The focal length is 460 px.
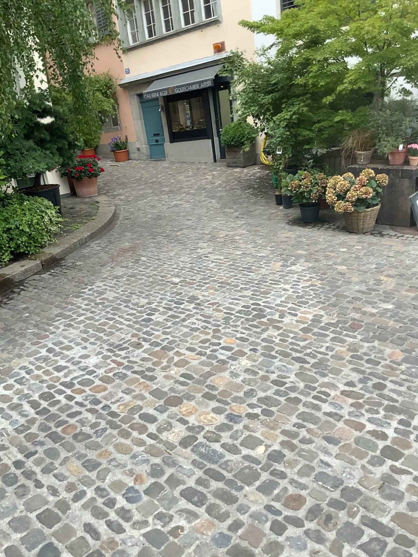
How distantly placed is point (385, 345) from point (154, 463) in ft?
5.67

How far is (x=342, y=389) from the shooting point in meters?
2.68

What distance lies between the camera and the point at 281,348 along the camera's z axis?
10.6ft

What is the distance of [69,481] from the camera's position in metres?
2.17

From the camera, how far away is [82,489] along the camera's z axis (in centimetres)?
212

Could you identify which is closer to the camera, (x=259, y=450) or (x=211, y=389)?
(x=259, y=450)

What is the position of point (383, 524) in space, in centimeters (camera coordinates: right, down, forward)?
(68, 98, 179)

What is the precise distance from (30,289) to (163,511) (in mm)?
3551

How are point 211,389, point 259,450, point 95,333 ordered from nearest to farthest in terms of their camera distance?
1. point 259,450
2. point 211,389
3. point 95,333

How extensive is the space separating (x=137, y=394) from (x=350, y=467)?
1316 mm

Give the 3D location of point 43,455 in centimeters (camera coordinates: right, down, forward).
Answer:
(-84, 93, 236)

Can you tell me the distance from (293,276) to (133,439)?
2.56 metres

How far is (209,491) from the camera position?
2045mm

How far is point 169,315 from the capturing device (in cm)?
393

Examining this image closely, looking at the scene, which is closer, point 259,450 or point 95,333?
point 259,450

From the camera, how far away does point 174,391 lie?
9.26 feet

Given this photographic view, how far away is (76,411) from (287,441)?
1232 mm

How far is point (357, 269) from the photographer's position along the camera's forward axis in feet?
14.7

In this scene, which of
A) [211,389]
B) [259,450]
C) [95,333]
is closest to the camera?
[259,450]

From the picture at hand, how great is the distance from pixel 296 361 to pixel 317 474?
40.3 inches

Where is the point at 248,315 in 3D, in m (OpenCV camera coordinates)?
(0.33, 0.35, 3.79)

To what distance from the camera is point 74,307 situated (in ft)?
14.3
